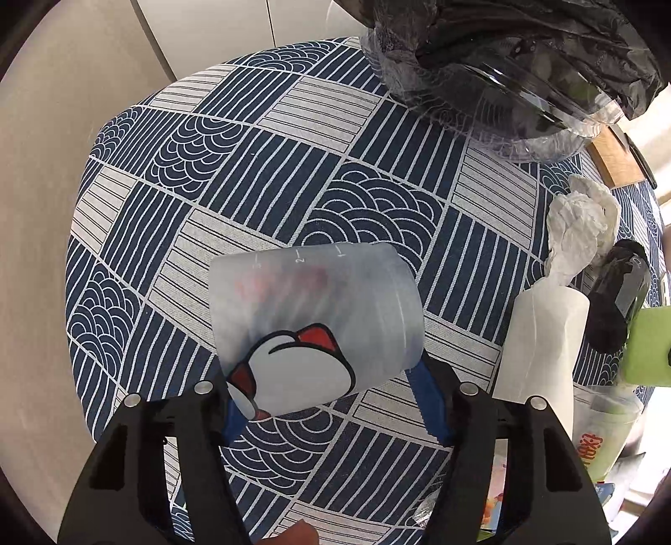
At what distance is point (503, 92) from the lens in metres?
0.092

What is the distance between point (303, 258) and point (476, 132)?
0.529 feet

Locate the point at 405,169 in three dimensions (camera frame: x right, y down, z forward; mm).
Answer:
(47, -69, 159)

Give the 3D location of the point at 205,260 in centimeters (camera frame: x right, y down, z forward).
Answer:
(-7.9, -0.8, 14.5)

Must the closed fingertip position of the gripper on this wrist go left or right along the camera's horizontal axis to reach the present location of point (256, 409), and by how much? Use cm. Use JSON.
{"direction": "left", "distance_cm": 2.6}

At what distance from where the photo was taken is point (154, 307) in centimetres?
13.9

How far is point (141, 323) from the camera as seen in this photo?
0.449 ft

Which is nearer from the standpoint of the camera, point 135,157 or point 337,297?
point 337,297

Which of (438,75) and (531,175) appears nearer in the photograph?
(438,75)

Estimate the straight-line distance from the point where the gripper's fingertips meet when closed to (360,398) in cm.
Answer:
3.8

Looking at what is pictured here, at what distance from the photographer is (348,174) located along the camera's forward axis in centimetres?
15.7

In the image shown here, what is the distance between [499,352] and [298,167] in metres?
0.178

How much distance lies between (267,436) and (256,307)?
0.102 metres

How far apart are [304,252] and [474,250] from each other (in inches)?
4.61

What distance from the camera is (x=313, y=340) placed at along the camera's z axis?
76 mm

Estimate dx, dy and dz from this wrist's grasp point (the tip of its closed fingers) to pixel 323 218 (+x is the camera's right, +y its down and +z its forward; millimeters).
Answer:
(-6, -67, 20)

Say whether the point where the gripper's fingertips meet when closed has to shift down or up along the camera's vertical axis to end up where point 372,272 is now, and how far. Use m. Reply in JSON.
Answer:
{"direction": "up", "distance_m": 0.035}

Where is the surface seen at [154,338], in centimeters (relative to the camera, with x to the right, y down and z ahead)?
(-11.8, 4.3, 13.5)

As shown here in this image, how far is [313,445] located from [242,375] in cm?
8.8

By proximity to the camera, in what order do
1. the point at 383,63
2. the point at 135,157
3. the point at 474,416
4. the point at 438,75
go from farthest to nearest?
the point at 135,157
the point at 383,63
the point at 438,75
the point at 474,416

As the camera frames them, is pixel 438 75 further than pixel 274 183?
No

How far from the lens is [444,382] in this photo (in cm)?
8.1

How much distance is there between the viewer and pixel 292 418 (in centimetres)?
12.9

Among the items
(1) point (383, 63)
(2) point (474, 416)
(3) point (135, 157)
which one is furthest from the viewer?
(3) point (135, 157)

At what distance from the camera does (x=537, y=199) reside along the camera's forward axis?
0.158m

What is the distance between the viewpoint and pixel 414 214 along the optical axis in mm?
152

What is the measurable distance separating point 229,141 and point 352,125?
0.301ft
